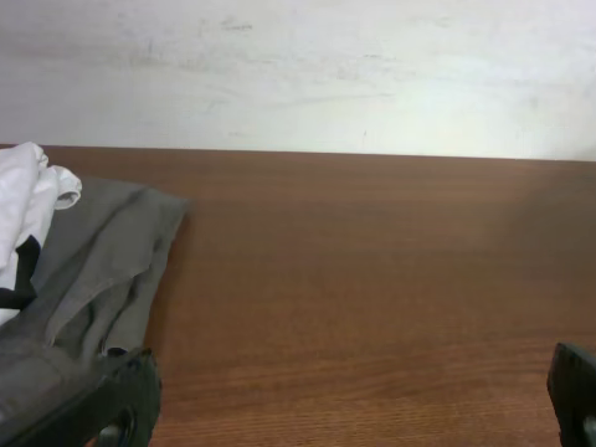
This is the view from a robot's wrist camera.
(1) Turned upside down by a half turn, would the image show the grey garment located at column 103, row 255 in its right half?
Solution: yes
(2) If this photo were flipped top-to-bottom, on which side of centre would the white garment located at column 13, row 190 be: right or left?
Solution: left
